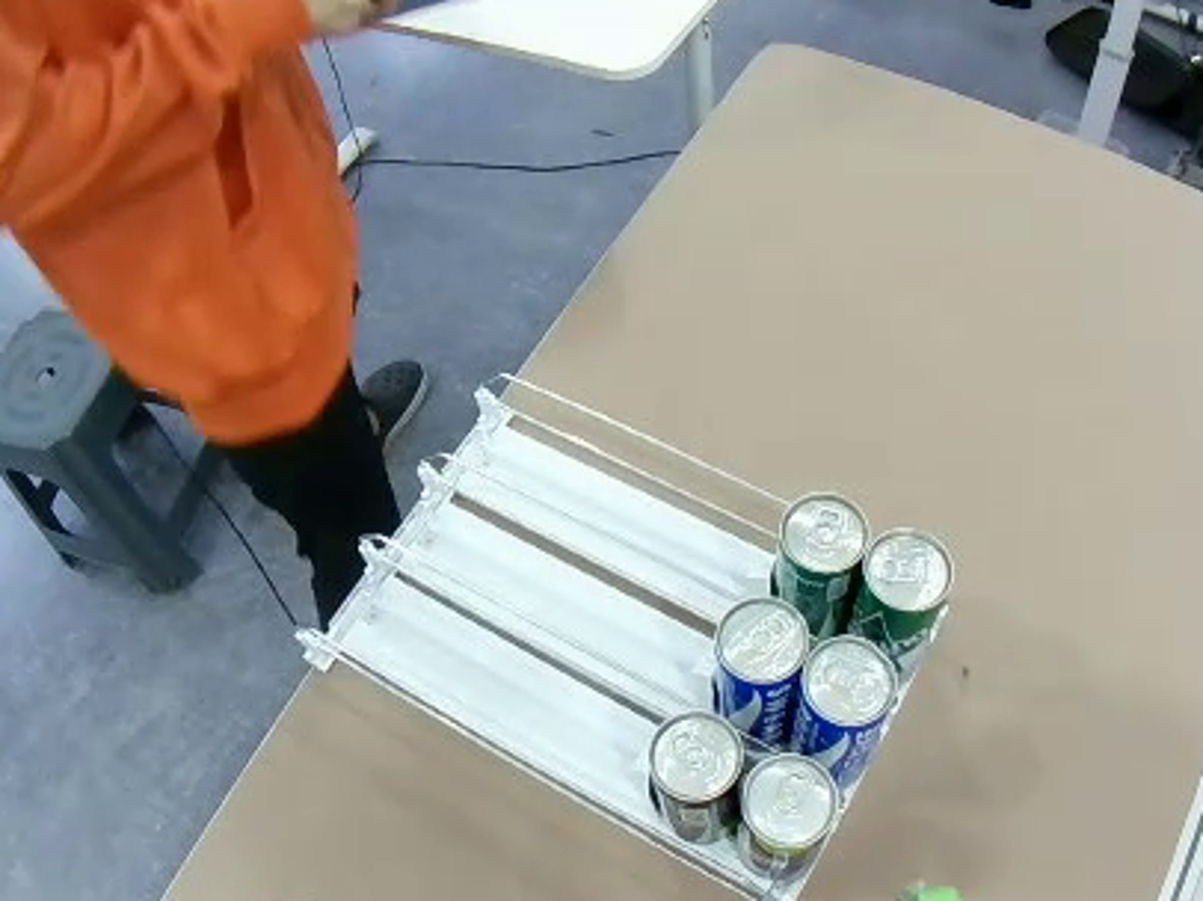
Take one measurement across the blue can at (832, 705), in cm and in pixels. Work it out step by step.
Real size ≈ 4.9 cm
Edge pixels: (801, 693), (884, 726)
Size in the image = √((884 − 801)² + (726 − 693)²) = 89 px
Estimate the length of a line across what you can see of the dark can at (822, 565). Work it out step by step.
Real size ≈ 4.7 cm
Edge pixels: (776, 559), (858, 570)
Size in the image = √((858 − 776)² + (570 − 559)²) = 83 px
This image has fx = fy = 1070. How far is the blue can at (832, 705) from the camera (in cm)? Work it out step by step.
Distance from the camera = focal length × real size / size in the image = 1070 × 4.9 / 89 = 58.9 cm
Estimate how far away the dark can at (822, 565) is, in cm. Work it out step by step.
Distance from the camera = focal length × real size / size in the image = 1070 × 4.7 / 83 = 60.6 cm
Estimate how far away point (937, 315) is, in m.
0.830
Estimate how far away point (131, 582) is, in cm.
184.3
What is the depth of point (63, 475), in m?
1.531
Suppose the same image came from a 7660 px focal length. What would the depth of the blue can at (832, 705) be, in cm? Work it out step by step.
Distance from the camera = focal length × real size / size in the image = 7660 × 4.9 / 89 = 421.7 cm
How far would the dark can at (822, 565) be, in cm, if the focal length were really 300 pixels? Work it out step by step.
Distance from the camera = focal length × real size / size in the image = 300 × 4.7 / 83 = 17.0 cm
